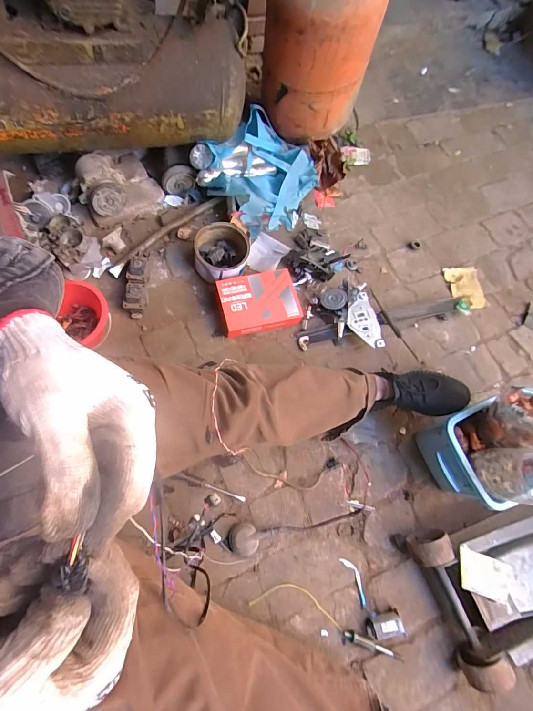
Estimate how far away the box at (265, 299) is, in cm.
97.5
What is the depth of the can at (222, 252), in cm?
100.1
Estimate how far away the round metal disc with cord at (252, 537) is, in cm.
78.5
